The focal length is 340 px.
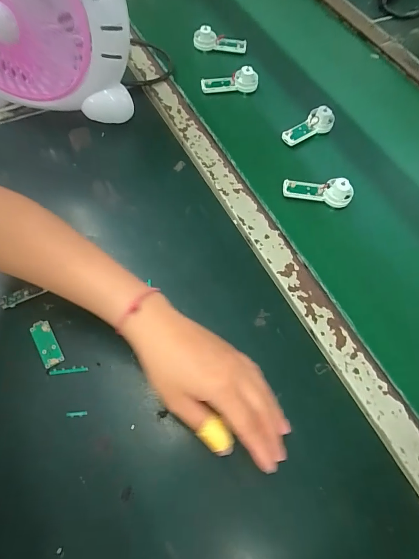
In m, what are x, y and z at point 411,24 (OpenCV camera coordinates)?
(0.403, -0.510, 0.675)

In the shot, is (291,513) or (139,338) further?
(291,513)

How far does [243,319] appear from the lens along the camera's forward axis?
378 mm

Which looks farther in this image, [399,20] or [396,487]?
[399,20]

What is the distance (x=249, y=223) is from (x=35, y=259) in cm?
25.5

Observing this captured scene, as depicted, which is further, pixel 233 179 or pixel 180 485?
pixel 233 179

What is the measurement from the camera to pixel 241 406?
0.829ft

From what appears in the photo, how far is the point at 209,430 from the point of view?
26.0 cm

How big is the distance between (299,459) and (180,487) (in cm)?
11.5

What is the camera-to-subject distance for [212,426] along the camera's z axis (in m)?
0.260

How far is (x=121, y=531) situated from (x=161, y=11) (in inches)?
36.34

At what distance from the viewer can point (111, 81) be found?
44.6 cm

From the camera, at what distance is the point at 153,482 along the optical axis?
12.00 inches

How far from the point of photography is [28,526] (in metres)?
0.287

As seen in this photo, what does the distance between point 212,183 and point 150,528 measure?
0.390 metres

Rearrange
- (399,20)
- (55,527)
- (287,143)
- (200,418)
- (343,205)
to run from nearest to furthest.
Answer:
(200,418), (55,527), (343,205), (287,143), (399,20)

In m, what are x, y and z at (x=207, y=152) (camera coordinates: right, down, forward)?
(-0.002, -0.182, 0.487)

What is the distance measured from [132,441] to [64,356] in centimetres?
11.0

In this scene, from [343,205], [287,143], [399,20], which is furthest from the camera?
[399,20]

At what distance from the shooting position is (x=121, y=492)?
11.78 inches

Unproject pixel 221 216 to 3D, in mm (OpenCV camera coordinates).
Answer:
(16, -82, 440)

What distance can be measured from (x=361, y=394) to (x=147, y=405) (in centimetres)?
21.9

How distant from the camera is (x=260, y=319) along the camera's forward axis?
380mm
